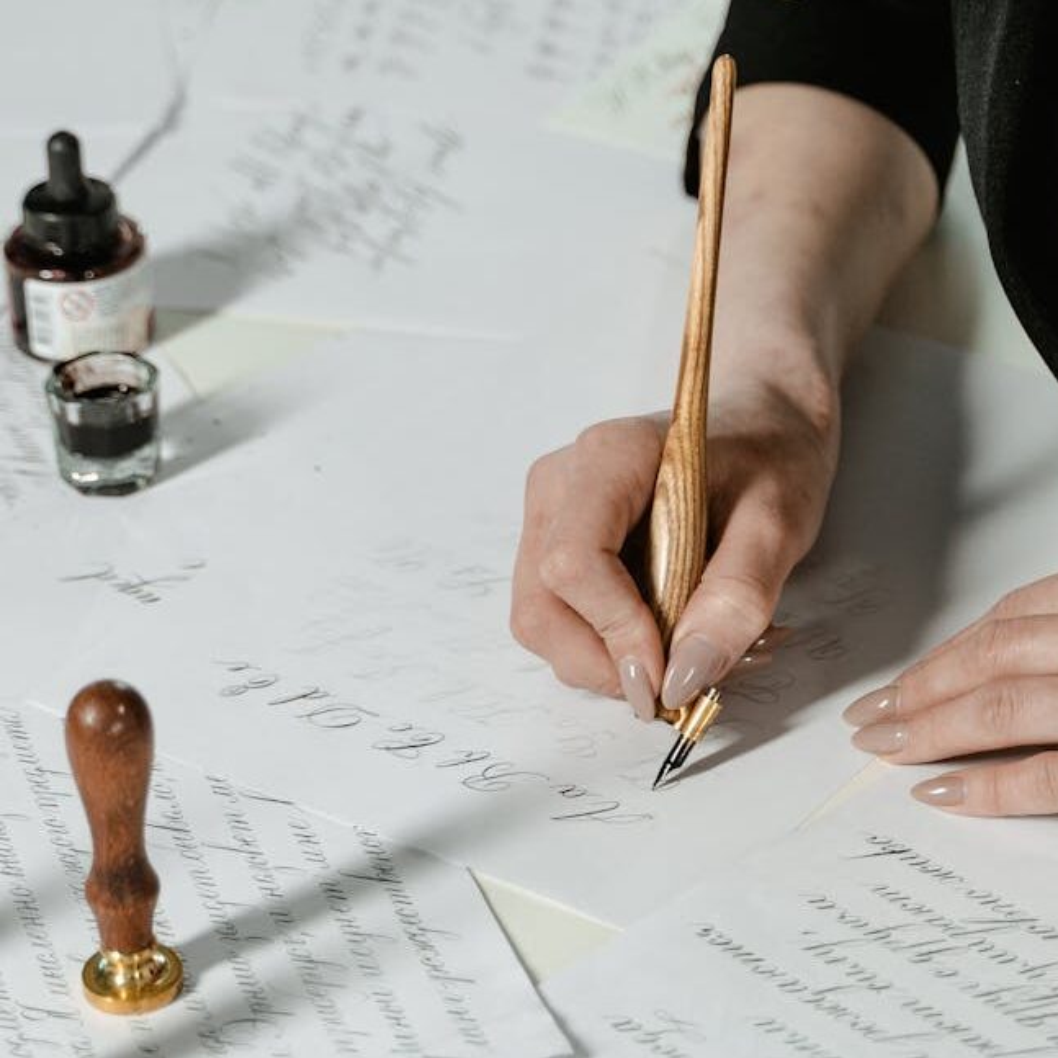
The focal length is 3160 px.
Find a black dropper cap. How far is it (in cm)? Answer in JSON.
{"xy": [71, 205], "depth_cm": 96.9}
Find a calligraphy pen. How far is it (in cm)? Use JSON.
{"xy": [689, 427], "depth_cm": 85.2}
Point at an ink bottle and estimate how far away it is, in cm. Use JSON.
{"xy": [105, 421], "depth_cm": 92.7}
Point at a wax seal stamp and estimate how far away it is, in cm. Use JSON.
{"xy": [120, 851], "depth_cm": 74.5}
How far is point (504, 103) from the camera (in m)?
1.172
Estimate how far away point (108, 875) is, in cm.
74.8
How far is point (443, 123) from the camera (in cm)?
115.4
